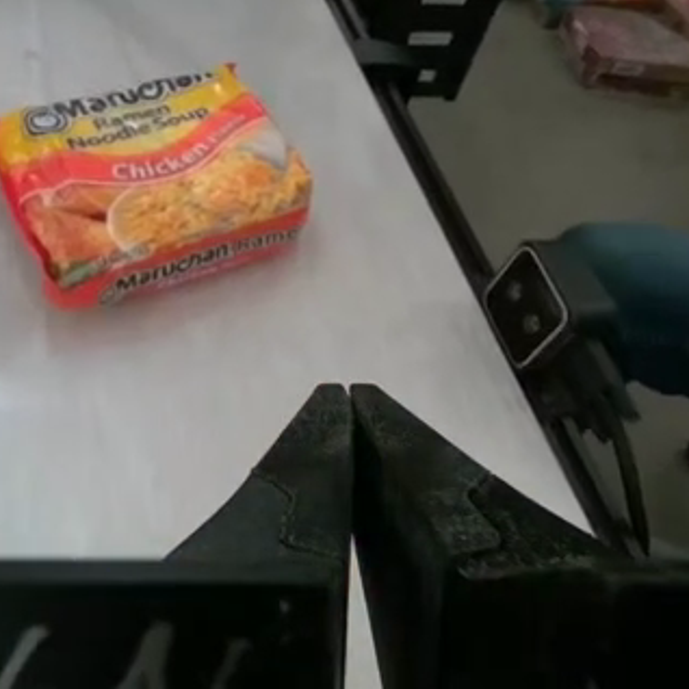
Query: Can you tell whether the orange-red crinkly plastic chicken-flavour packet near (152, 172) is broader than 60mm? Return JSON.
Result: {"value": true}
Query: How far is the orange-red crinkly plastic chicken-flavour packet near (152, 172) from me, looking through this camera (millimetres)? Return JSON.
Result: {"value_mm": 311}
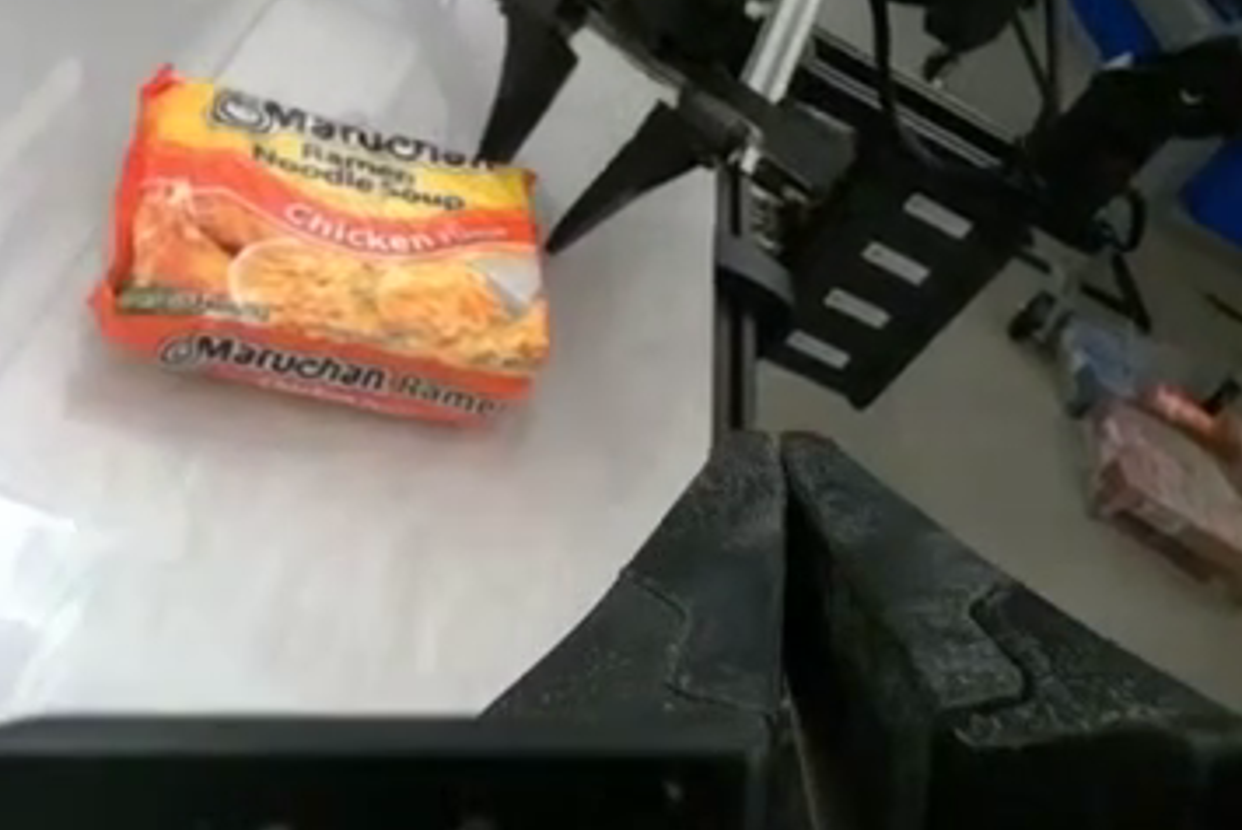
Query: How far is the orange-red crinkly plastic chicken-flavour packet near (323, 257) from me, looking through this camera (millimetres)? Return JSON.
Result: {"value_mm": 331}
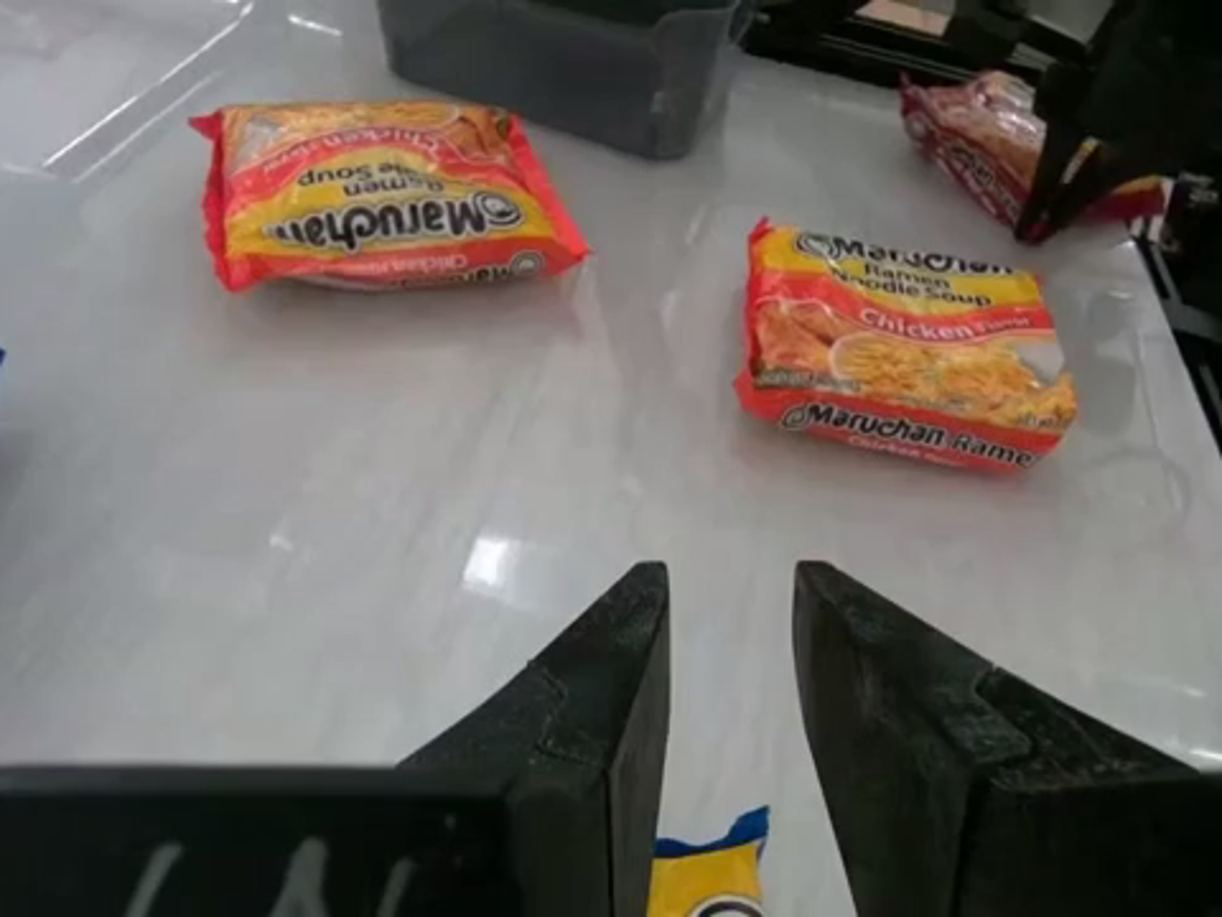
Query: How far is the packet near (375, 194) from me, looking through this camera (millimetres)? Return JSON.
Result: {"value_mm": 311}
